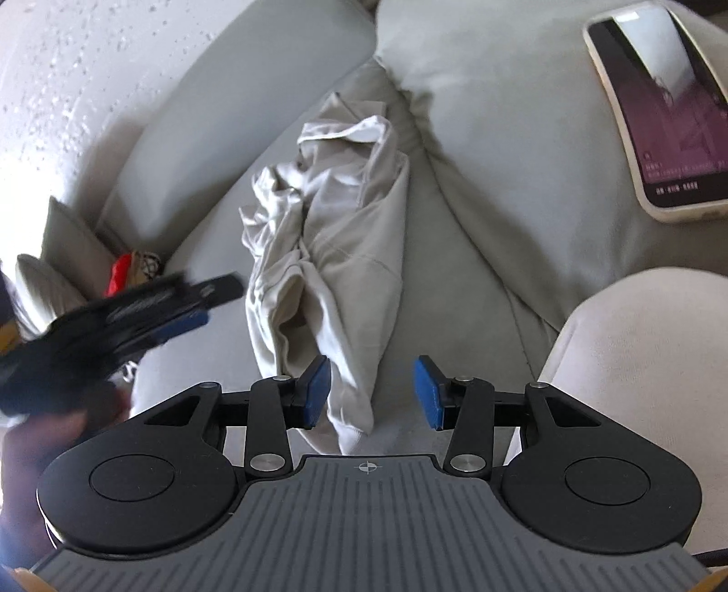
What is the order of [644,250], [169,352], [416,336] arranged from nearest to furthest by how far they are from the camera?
[644,250] → [416,336] → [169,352]

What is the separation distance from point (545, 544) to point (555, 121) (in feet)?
0.751

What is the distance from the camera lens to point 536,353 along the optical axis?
0.620 feet

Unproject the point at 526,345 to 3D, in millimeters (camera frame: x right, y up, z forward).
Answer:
(95, -32, 193)

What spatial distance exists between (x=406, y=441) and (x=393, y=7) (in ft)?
1.765

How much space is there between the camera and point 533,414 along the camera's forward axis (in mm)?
75

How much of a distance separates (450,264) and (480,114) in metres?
0.124

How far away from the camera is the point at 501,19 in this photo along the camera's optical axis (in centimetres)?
21.5

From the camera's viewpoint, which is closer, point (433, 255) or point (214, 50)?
point (433, 255)

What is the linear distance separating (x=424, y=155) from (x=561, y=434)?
309mm

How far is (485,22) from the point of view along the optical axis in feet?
0.751

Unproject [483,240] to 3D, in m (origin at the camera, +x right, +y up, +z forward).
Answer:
(0.080, 0.038, 0.232)

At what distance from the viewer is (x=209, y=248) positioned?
1.846ft

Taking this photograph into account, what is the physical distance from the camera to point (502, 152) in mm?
216

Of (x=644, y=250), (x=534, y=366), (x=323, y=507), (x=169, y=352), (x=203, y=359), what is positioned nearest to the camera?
(x=323, y=507)

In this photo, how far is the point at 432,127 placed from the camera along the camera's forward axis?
0.290m

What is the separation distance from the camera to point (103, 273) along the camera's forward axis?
2.409ft

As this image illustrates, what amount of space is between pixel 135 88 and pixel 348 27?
1.631 ft

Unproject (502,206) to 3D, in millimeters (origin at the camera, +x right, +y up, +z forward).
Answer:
(91, 60, 218)

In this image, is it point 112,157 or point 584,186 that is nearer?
point 584,186

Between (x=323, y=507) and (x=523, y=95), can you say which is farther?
(x=523, y=95)

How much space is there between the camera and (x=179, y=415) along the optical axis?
0.249 ft

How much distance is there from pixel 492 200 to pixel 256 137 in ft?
1.613
